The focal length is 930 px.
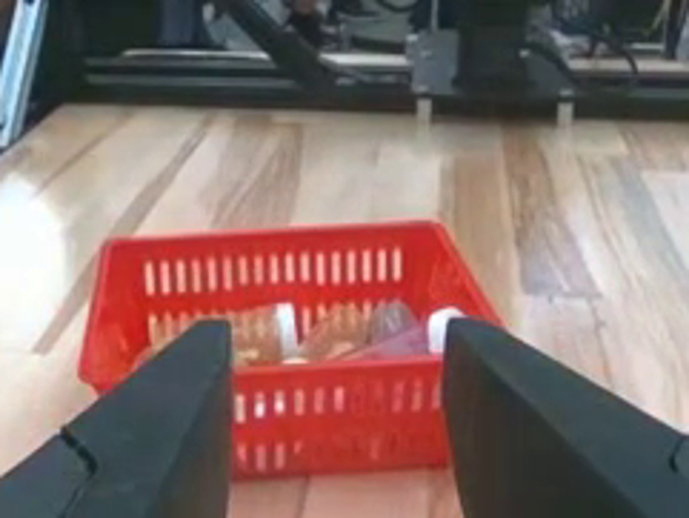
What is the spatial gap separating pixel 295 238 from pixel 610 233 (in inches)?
8.84

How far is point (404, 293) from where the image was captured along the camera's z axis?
0.439 metres

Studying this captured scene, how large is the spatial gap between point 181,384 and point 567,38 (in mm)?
789

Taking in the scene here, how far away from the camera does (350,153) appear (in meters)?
0.680

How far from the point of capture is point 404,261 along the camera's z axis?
17.19 inches

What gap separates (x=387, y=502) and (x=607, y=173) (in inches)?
14.39

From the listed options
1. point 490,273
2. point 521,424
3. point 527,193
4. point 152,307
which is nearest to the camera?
point 521,424

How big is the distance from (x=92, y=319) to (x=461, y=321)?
276mm

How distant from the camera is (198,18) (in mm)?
837

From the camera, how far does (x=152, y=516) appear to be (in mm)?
63

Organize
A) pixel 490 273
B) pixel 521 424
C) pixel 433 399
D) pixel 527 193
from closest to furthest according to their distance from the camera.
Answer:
pixel 521 424 → pixel 433 399 → pixel 490 273 → pixel 527 193

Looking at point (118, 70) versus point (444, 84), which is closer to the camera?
point (444, 84)

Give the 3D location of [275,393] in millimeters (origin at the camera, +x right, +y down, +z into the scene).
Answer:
(-25, 48, 335)

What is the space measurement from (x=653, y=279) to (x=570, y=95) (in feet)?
0.864

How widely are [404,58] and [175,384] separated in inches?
30.51

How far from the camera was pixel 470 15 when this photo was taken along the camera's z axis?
2.395 ft

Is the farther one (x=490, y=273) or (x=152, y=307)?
(x=490, y=273)

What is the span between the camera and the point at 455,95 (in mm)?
737

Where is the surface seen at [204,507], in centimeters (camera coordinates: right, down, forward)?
(-1.2, 2.2, 8.2)

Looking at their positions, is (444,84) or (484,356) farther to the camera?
(444,84)

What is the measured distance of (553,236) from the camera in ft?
1.837

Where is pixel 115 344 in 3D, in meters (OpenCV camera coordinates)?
(-0.096, 0.036, 0.383)

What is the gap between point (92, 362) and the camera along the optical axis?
33.8 cm
